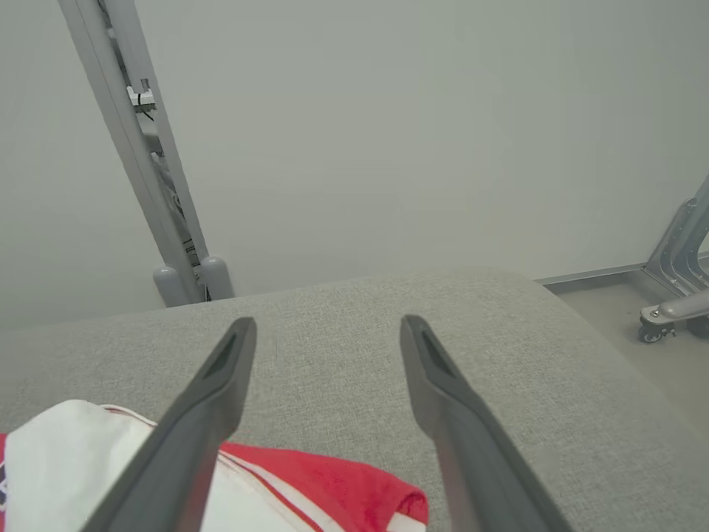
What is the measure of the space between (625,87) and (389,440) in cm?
65.9

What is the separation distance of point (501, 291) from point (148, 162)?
1.467ft

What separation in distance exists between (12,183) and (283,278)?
1.307ft

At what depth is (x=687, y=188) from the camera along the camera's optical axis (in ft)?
2.517

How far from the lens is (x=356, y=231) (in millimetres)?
613

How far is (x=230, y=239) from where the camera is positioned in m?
0.560

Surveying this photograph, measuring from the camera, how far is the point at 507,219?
68.7 centimetres

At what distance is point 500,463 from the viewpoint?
0.063m

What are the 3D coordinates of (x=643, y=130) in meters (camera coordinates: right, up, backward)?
(0.489, 0.230, -0.643)

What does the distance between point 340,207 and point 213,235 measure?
203mm

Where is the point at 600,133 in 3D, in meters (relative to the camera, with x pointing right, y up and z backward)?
(0.402, 0.218, -0.622)

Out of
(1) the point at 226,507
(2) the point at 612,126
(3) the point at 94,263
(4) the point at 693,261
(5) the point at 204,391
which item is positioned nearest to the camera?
(5) the point at 204,391

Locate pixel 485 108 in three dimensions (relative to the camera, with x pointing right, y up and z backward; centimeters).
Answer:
(18.8, 22.7, -54.0)

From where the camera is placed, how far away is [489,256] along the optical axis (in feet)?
2.415

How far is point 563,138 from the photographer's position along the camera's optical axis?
1.997ft

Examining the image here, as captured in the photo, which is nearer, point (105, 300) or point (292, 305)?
point (292, 305)

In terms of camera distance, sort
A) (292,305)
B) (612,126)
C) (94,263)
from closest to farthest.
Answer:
(292,305), (94,263), (612,126)

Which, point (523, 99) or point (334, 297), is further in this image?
point (523, 99)

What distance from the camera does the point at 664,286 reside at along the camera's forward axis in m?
0.878

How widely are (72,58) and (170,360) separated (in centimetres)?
36.1

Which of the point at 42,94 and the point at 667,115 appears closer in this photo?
the point at 42,94

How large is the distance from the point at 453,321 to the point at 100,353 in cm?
27.6

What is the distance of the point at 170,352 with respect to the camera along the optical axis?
0.265 m
